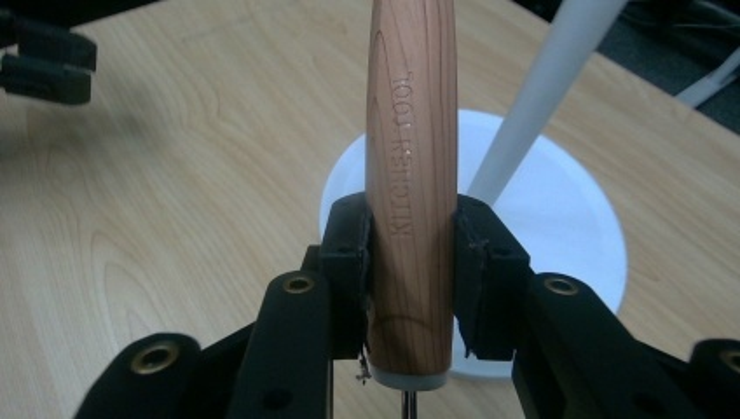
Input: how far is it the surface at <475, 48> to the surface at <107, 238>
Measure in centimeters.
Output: 37 cm
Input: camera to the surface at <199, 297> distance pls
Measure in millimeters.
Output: 236 mm
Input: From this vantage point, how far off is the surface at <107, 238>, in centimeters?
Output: 26 cm
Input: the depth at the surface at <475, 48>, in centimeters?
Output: 39 cm
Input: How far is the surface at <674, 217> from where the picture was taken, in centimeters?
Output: 28 cm
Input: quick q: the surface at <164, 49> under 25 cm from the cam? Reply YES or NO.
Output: NO
